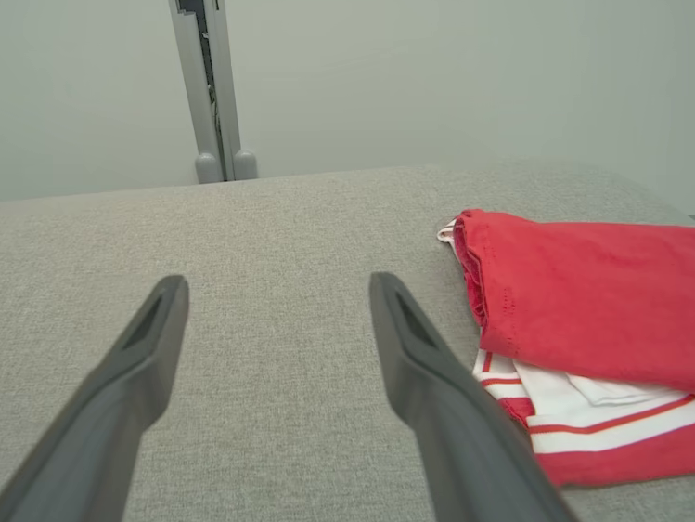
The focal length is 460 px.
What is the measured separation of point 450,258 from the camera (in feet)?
1.170

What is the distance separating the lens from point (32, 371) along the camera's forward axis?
0.814 ft

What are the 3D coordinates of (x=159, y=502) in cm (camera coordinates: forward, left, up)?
(20.4, 8.8, -11.4)

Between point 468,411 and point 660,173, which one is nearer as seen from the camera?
point 468,411

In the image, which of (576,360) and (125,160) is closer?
(576,360)

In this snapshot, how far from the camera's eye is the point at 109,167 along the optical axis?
2.530 feet

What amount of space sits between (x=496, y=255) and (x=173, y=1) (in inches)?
24.39

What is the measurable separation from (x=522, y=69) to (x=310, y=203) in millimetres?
554

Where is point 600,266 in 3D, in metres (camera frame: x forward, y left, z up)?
(0.317, -0.156, -0.003)

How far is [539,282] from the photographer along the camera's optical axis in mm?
297

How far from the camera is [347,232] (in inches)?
14.83

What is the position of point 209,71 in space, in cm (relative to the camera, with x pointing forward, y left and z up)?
(72.5, 22.7, 31.5)

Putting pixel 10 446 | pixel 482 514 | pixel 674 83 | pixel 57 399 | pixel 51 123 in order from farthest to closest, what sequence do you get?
1. pixel 674 83
2. pixel 51 123
3. pixel 57 399
4. pixel 10 446
5. pixel 482 514

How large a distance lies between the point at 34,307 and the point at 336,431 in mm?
224

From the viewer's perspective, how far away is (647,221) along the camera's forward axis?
425 mm

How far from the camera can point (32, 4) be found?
592 mm

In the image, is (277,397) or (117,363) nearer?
(117,363)

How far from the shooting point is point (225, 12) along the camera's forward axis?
2.189 ft

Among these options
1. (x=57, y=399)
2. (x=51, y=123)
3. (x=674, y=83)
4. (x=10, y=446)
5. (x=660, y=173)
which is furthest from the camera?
(x=660, y=173)

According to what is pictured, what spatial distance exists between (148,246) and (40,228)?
12.0 cm

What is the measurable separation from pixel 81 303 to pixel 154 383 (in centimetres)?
26.6

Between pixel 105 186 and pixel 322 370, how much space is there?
71.1 centimetres

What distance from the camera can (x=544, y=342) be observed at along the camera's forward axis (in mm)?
270
